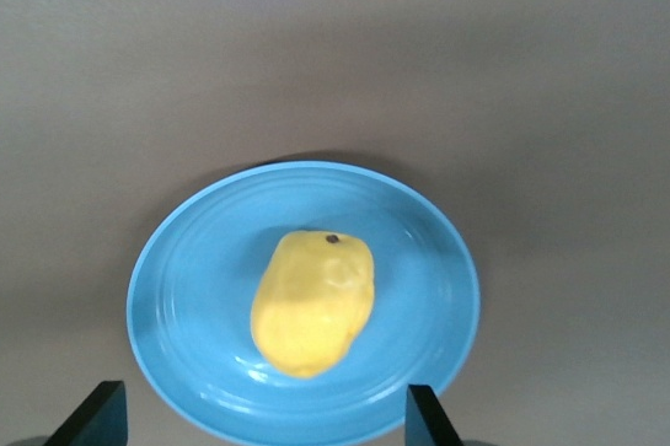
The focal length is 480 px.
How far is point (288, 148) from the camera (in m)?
0.26
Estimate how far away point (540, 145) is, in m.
0.26
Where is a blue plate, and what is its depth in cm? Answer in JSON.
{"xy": [202, 264], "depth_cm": 27.4}
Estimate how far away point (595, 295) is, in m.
0.30
